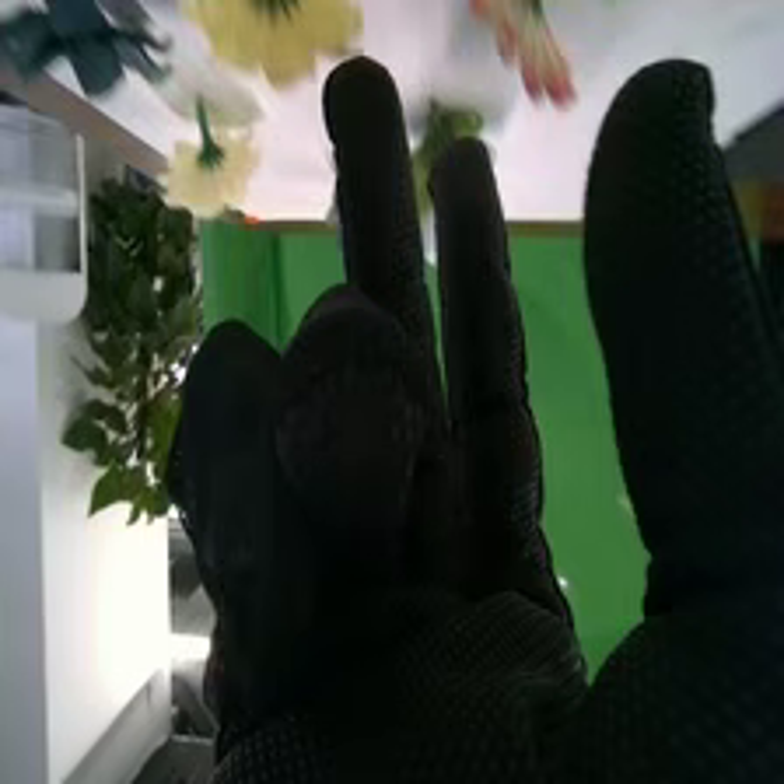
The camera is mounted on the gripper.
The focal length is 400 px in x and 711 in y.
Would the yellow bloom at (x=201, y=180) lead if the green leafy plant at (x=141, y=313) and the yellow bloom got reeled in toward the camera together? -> yes
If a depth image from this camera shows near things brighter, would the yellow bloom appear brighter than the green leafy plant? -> yes
